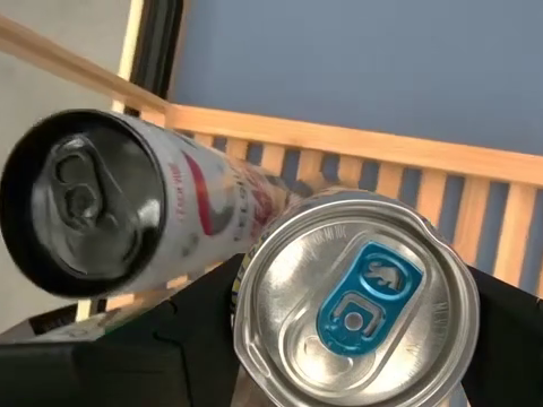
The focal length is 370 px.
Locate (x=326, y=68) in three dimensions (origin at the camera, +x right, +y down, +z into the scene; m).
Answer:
(0.042, -0.102, 0.274)

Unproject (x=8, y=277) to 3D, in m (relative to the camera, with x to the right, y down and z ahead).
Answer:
(-0.982, 0.279, 1.462)

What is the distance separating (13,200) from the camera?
11.7 centimetres

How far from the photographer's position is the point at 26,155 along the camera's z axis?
11.7cm

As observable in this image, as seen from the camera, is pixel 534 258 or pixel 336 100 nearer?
pixel 534 258

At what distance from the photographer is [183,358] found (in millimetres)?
63

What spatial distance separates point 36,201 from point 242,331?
3.11 inches

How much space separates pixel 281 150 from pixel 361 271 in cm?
18.3

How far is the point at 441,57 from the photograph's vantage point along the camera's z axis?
25.2cm

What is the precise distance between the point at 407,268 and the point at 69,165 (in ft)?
0.334

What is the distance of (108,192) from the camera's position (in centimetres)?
11.2

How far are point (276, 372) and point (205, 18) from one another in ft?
0.969

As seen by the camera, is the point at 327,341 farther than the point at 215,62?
No

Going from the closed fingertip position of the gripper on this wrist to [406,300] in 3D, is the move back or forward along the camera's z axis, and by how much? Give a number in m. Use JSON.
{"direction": "back", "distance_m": 0.027}

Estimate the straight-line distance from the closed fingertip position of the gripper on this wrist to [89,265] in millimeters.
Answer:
74

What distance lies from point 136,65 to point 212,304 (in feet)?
0.846

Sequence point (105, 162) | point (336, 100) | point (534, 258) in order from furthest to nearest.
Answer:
1. point (336, 100)
2. point (534, 258)
3. point (105, 162)

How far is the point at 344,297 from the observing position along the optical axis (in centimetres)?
8.2

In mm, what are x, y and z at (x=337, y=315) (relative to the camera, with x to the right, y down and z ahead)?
(15, 26, 82)

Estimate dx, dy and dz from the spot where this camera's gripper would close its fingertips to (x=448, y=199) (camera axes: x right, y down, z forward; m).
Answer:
(0.096, -0.023, 0.123)

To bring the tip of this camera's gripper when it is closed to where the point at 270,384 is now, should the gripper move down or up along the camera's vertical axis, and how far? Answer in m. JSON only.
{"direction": "down", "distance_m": 0.020}

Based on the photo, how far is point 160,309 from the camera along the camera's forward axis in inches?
2.86

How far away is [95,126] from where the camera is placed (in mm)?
114

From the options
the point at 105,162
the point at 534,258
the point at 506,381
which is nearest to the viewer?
the point at 506,381

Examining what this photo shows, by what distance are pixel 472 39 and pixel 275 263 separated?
0.251m

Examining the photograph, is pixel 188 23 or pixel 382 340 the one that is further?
pixel 188 23

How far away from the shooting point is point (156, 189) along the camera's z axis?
0.352 ft
